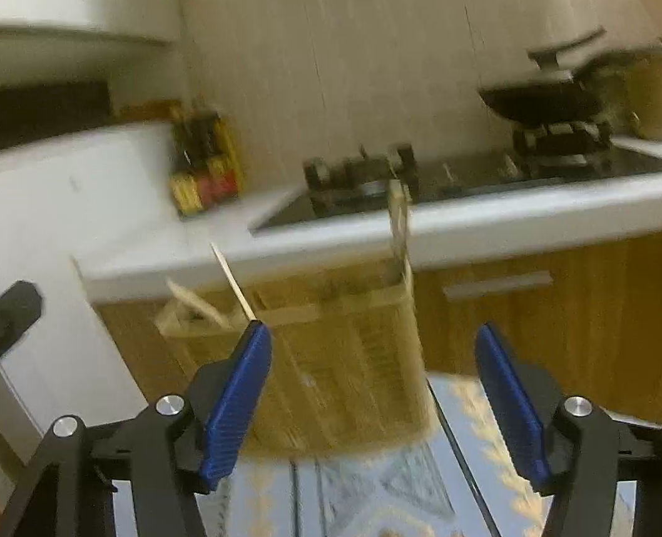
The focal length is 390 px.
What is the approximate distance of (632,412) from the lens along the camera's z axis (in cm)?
51.9

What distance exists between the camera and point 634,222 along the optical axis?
37.9 centimetres

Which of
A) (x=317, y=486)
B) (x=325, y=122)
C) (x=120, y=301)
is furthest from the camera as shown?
(x=325, y=122)

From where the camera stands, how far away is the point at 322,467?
0.293 metres

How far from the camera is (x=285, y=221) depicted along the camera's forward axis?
0.622 m

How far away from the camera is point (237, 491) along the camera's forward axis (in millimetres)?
284

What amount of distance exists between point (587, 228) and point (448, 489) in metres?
0.353

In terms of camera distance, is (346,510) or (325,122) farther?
(325,122)

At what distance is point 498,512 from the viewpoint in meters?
0.208

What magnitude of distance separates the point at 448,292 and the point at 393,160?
1.220 feet

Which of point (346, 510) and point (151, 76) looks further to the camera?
point (151, 76)

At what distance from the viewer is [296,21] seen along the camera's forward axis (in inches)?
35.27

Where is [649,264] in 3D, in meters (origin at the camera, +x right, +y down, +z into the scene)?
(0.449, 0.005, 0.410)

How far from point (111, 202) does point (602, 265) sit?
2.953ft

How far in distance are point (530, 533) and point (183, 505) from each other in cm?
23.9

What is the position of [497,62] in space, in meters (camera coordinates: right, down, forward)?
(0.426, -0.535, 0.830)

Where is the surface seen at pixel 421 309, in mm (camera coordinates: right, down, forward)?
(119, 56, 501)

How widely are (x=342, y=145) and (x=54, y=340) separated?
33.21 inches

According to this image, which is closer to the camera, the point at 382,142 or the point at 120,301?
the point at 120,301

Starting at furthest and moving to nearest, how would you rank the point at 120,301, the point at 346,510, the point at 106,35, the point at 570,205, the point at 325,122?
the point at 325,122, the point at 106,35, the point at 120,301, the point at 570,205, the point at 346,510

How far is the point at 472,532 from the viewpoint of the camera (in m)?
0.201

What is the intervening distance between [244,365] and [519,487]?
0.775 ft

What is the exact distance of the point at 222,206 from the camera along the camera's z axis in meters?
0.945
